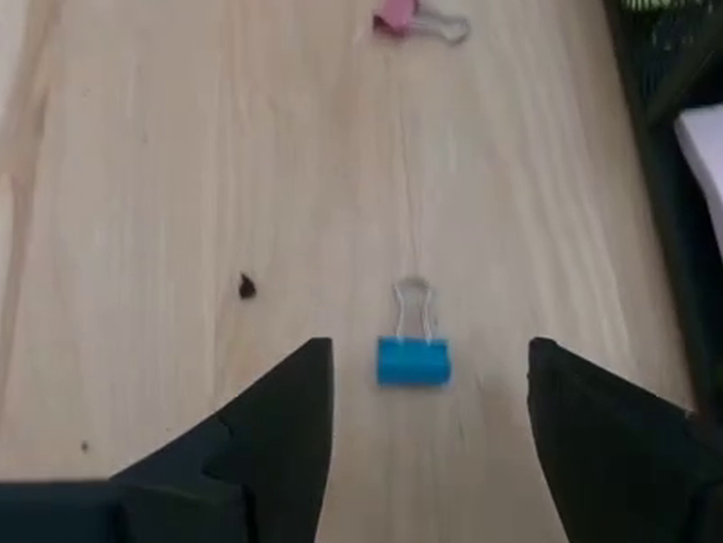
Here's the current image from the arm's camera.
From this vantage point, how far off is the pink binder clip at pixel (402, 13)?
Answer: About 160 mm from the camera.
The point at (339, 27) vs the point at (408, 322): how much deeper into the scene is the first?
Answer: Something like 28 mm.
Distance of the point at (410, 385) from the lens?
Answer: The point at (410, 385) sits about 128 mm away.
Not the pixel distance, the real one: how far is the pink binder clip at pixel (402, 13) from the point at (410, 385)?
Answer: 101 mm or so.
